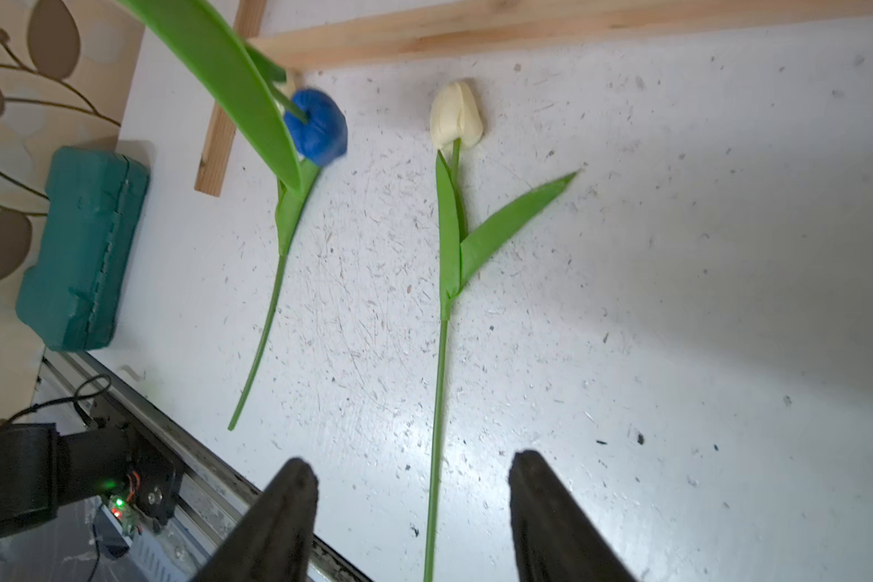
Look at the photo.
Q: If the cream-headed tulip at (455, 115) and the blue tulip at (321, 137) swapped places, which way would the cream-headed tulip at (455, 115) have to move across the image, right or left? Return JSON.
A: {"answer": "left"}
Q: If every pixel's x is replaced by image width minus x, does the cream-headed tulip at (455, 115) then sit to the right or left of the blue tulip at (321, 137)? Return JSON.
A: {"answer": "left"}
